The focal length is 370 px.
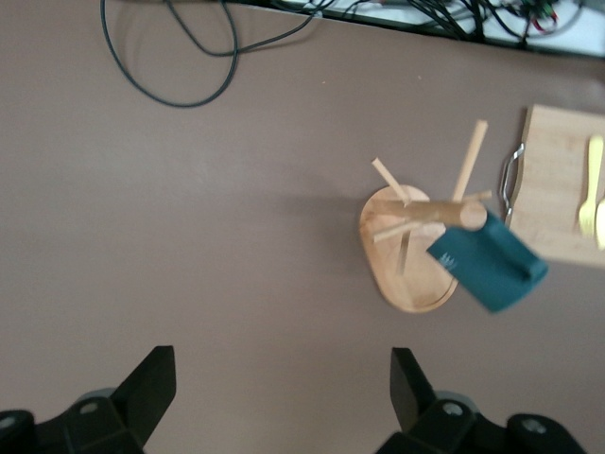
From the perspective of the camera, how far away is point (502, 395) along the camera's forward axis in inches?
25.17

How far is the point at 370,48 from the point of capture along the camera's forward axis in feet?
1.928

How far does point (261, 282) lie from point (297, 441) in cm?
28.9

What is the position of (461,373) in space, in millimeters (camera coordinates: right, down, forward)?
(272, 247, 634)

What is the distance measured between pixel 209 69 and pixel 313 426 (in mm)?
624

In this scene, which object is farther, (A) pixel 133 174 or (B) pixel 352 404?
(B) pixel 352 404

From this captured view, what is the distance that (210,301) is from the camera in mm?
613

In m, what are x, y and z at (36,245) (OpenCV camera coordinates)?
(-0.444, 0.024, 0.599)

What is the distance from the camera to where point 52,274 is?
1.981ft

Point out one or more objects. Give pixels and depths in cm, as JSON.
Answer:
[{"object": "cup", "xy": [489, 266], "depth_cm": 36.0}, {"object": "rack", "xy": [401, 274], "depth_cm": 60.5}]

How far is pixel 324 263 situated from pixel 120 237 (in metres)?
0.340

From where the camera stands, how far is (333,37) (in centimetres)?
58.5

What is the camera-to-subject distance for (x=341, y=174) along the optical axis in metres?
0.602

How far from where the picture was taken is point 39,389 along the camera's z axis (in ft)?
2.030

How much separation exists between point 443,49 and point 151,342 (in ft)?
2.247

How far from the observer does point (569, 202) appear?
59.8cm
